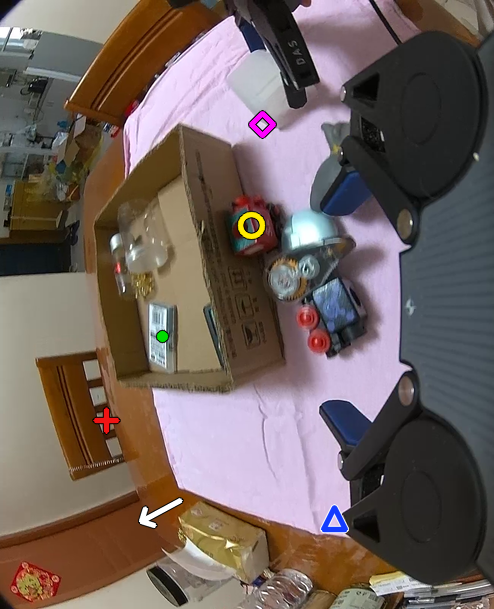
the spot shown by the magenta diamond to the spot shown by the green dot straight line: 283 mm
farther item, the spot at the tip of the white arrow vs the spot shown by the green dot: the spot at the tip of the white arrow
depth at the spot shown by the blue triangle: 243 mm
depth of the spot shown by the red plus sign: 1479 mm
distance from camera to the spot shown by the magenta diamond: 262 mm
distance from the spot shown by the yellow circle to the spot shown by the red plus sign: 1734 mm
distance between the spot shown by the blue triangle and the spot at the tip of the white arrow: 1933 mm
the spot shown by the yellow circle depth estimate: 224 mm
